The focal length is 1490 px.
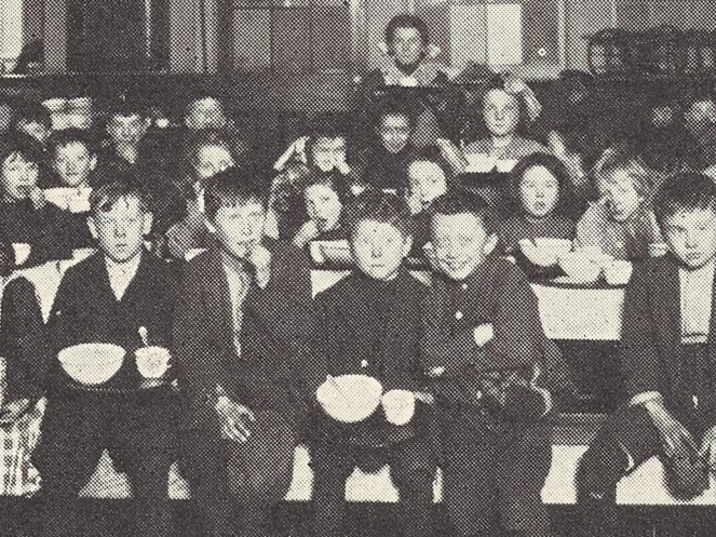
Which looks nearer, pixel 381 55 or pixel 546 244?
pixel 546 244

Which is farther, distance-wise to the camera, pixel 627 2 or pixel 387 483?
pixel 627 2

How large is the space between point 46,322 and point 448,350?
1.10 metres

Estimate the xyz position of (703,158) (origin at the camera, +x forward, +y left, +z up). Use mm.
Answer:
(7883, -1823, 581)

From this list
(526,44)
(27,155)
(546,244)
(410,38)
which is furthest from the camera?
(526,44)

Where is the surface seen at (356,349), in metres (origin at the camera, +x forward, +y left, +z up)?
(3.93, 0.00, -0.21)

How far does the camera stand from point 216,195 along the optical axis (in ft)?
13.9

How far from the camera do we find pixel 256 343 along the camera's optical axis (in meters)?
4.03

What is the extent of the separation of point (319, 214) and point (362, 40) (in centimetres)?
552

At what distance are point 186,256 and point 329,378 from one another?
1.51 meters

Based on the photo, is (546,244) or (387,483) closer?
(387,483)

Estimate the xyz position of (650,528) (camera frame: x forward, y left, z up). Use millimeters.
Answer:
(3930, -770, -685)

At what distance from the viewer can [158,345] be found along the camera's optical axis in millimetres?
3951

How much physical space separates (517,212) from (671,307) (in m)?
1.57

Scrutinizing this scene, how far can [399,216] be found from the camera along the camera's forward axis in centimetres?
386

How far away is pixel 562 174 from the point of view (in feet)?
17.9

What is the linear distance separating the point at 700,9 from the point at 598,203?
19.2 feet

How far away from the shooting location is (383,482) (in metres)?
3.80

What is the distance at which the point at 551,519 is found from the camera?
3.99 m

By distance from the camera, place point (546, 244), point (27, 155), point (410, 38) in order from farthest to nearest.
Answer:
point (410, 38) > point (27, 155) > point (546, 244)

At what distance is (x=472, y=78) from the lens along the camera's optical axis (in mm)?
9083

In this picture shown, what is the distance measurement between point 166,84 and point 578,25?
335cm

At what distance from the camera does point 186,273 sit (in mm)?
4052
